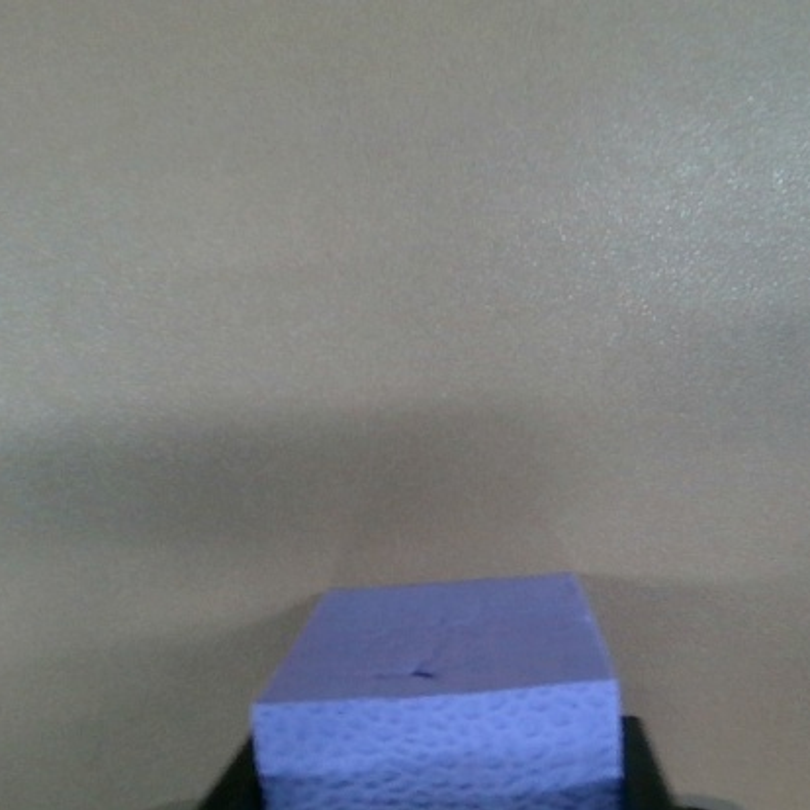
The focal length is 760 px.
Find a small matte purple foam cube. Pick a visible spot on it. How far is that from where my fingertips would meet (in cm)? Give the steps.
Where the fingertips would meet: pixel (450, 748), depth ≈ 16.4 cm
Small matte purple foam cube: pixel (437, 724), depth ≈ 12.5 cm
Forward = object depth - fingertip depth = 12.5 - 16.4 = -3.9 cm
Right of the fingertips ≈ 0.0 cm
Down from the fingertips ≈ -1.8 cm
Distance = sqrt(forward^2 + right^2 + down^2) = sqrt((-3.9)^2 + 0.0^2 + (-1.8)^2) = 4.3 cm
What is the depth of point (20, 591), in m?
0.176
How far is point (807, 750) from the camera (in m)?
0.189
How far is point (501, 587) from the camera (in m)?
0.174
